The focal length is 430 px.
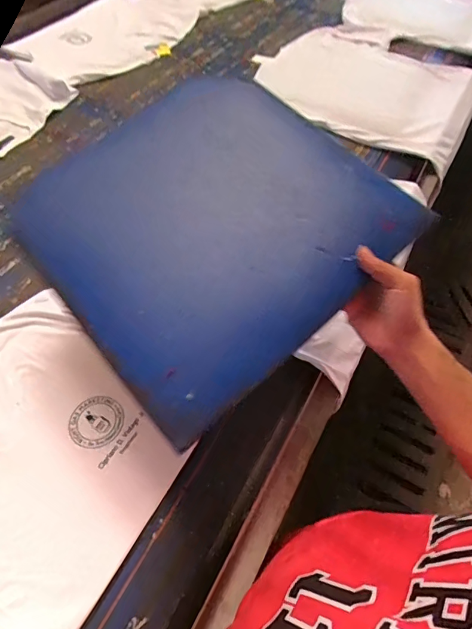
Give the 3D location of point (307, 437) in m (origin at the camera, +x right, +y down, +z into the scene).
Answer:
(0.106, 0.182, 0.636)

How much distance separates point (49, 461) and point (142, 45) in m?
1.087

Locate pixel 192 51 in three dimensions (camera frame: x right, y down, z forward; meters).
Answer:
(-0.117, -0.717, 1.150)

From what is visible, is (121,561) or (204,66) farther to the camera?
(204,66)

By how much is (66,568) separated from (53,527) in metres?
0.050

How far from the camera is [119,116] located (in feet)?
3.270

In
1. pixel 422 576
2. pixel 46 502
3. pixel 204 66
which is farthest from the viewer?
pixel 204 66

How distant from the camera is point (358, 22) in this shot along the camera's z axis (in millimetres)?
1276

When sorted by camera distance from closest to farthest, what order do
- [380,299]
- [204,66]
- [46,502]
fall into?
[380,299], [46,502], [204,66]

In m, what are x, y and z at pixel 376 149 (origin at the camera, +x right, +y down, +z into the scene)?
(0.326, -0.382, 0.972)

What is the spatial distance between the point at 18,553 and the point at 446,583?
472 millimetres

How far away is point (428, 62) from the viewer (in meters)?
1.065

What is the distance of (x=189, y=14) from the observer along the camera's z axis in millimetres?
1218

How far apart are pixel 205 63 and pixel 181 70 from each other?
9.0 centimetres

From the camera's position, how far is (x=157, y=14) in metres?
1.228

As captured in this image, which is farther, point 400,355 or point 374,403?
point 374,403

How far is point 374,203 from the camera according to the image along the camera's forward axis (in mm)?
520

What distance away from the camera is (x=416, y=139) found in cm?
99.1

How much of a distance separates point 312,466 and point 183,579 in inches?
9.86

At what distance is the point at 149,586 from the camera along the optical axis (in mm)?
507

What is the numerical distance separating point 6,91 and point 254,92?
723mm

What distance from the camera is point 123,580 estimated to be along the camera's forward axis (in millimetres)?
505

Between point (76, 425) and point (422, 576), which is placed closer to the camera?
point (422, 576)
